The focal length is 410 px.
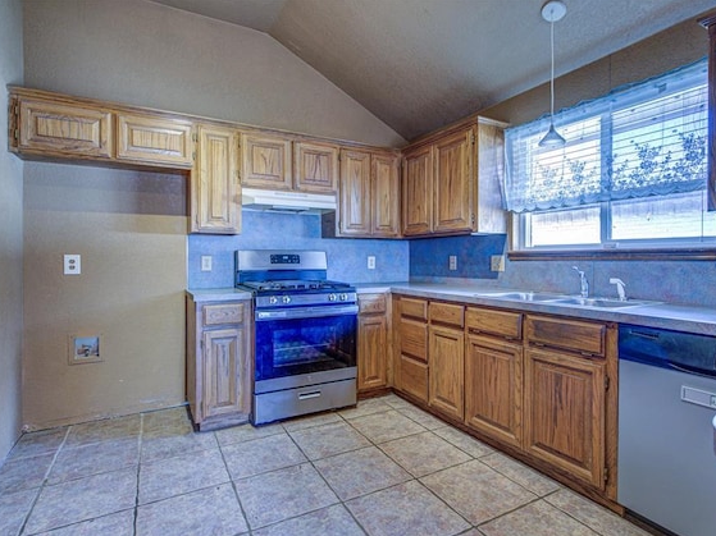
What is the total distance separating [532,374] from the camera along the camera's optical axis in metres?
2.20

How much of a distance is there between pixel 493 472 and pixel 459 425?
0.54 meters

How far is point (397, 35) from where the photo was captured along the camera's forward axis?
115 inches

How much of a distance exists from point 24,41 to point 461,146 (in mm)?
3066

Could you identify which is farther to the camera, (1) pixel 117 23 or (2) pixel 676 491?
(1) pixel 117 23

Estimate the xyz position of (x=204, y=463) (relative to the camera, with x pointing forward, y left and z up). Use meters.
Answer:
(2.33, 0.87, -1.12)

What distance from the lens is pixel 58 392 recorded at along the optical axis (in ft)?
9.35

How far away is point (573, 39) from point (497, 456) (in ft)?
8.27

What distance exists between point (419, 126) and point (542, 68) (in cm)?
129

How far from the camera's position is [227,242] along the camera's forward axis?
3.37m

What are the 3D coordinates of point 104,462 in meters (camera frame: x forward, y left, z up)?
(2.36, 1.45, -1.12)

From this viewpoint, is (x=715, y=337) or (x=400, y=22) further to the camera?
(x=400, y=22)

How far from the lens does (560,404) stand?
6.78ft

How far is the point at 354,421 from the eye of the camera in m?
2.91

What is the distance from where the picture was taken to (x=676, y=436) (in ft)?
5.29

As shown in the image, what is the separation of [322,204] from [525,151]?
5.20 ft

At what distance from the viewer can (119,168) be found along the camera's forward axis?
2.97 metres

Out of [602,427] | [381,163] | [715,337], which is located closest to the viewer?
[715,337]

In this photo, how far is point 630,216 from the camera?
236cm

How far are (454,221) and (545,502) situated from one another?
1.91 metres

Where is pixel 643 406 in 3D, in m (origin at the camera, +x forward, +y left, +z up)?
(1.72, -1.22, -0.59)

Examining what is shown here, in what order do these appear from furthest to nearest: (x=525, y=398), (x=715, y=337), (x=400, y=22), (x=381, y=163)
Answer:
1. (x=381, y=163)
2. (x=400, y=22)
3. (x=525, y=398)
4. (x=715, y=337)

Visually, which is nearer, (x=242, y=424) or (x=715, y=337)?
(x=715, y=337)
